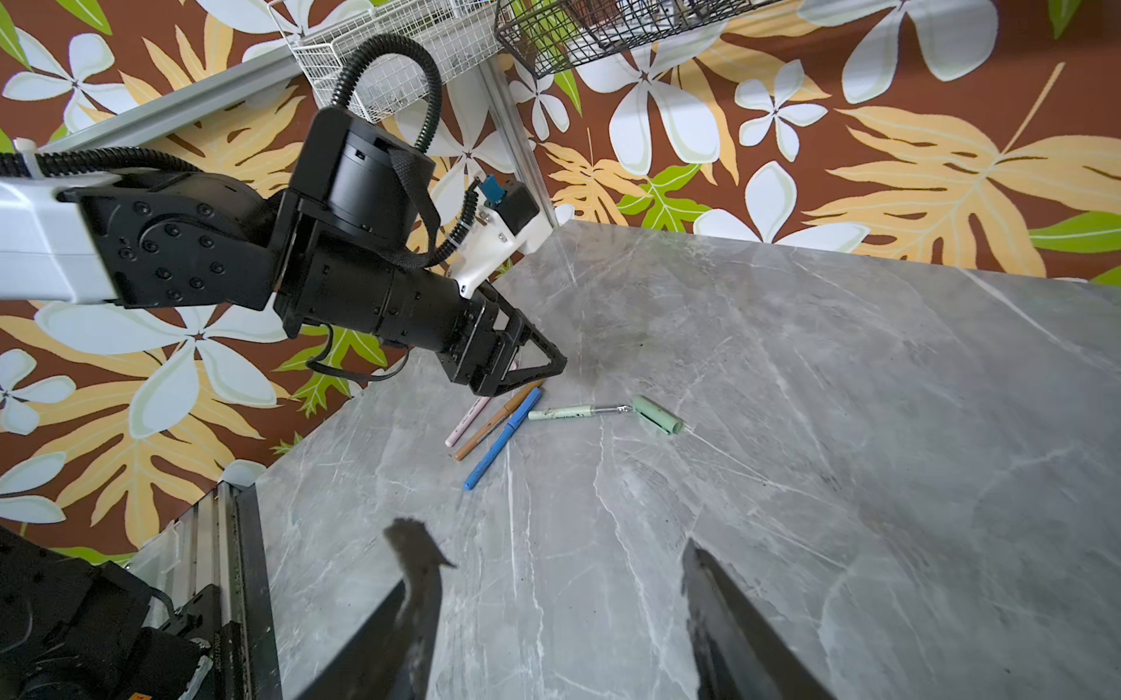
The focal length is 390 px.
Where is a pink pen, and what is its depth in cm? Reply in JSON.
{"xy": [465, 424], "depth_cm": 50.0}
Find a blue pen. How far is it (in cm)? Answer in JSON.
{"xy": [535, 395], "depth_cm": 48.3}
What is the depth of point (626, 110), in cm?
57.8
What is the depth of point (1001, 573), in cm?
23.8
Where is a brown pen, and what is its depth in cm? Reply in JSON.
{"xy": [504, 414], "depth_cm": 48.3}
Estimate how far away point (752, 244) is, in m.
0.55
